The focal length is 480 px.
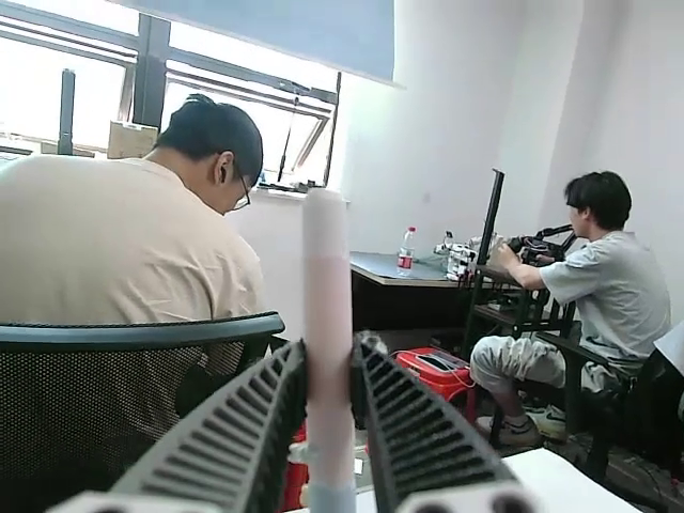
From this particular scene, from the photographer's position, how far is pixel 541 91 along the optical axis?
2899mm

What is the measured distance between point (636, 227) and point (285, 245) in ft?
6.213

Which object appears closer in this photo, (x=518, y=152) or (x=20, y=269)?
(x=20, y=269)

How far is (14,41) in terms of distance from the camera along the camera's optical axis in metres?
1.980

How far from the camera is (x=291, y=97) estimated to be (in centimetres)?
248.6

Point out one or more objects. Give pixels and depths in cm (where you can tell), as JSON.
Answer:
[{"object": "blind", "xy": [290, 26], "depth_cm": 203.5}, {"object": "dark desk", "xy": [391, 273]}, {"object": "bottle", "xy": [406, 251]}]

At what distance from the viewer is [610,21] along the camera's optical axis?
277.4 cm

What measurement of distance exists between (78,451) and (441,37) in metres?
2.770

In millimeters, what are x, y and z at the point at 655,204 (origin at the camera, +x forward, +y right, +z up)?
(2553, 1647, 289)

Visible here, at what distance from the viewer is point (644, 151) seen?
2.610m

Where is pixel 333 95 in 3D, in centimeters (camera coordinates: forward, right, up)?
(258.2, -4.9, 87.5)

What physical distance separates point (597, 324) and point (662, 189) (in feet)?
3.963

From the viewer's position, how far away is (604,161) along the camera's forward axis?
279.0 centimetres

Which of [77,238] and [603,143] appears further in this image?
[603,143]

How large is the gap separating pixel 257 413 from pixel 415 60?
9.378 feet

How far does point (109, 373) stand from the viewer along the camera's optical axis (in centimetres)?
54.7

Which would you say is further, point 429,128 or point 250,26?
point 429,128

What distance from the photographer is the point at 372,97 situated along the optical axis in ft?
8.587
